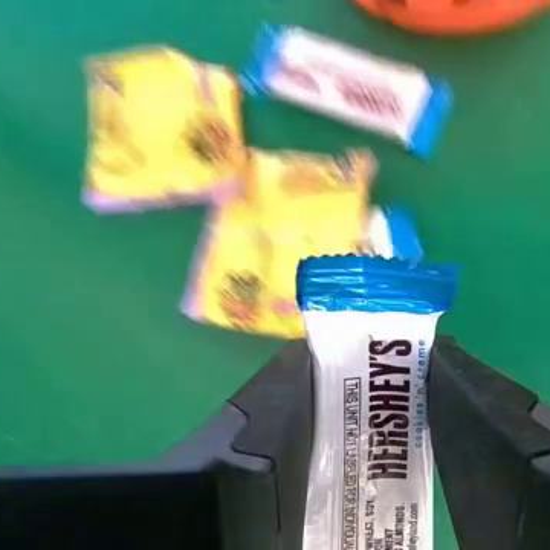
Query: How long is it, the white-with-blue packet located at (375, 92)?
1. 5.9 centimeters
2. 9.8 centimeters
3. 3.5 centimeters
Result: 2
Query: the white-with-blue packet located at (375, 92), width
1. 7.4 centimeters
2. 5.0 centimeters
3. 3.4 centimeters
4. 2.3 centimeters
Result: 3
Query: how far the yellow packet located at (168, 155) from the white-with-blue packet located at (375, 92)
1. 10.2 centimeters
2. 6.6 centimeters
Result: 1
